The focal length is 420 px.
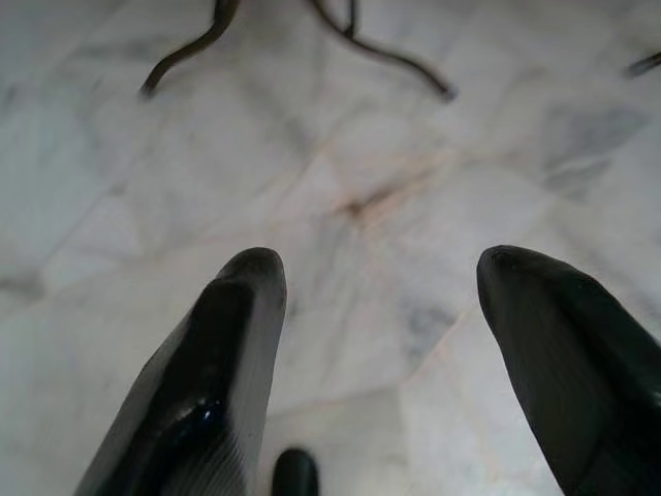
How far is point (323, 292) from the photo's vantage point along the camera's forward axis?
72.0 centimetres

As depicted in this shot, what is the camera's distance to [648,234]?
772mm

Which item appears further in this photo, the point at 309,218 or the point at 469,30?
the point at 469,30

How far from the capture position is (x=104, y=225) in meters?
0.820

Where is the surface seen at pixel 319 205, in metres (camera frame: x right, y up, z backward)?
(-0.022, 0.075, -0.789)

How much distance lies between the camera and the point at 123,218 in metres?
0.820

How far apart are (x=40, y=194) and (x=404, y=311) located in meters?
0.757

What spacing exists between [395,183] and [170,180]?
1.453 ft

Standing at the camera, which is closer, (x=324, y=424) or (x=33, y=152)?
(x=324, y=424)

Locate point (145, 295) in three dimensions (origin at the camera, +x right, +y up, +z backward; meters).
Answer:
(-0.352, -0.094, -0.787)

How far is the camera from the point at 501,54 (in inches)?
34.16

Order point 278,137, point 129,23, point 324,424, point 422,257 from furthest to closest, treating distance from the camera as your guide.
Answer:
point 129,23 > point 278,137 > point 422,257 > point 324,424

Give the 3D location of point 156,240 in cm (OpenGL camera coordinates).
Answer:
(-33.8, 0.9, -80.6)

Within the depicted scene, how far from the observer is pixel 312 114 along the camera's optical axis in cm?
84.9

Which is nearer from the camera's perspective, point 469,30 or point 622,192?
point 622,192

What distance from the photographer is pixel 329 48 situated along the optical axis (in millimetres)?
894

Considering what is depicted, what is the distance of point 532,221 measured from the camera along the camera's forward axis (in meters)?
0.776

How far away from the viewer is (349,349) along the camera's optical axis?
678 millimetres

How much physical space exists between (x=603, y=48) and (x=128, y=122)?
3.287ft

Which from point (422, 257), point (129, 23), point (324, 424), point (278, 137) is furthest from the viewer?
point (129, 23)

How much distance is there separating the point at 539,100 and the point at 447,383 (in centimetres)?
58.8

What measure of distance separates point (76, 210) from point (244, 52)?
18.91 inches

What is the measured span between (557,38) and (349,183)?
1.801 ft
